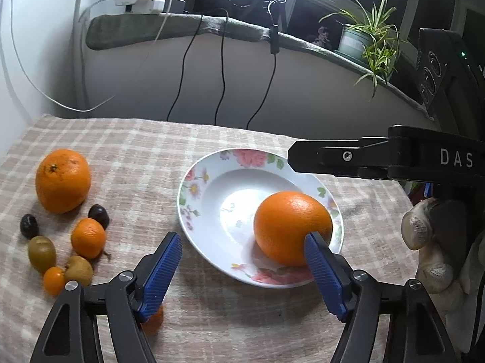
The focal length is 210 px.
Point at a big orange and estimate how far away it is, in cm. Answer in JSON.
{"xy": [292, 227], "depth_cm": 15.0}
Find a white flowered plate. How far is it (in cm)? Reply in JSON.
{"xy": [197, 192], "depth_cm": 20.4}
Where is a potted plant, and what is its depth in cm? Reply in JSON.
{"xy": [364, 39], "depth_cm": 38.9}
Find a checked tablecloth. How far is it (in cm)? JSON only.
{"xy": [247, 343], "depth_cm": 12.5}
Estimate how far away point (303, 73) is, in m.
0.426
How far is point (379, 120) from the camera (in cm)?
53.1
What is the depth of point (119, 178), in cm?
22.0
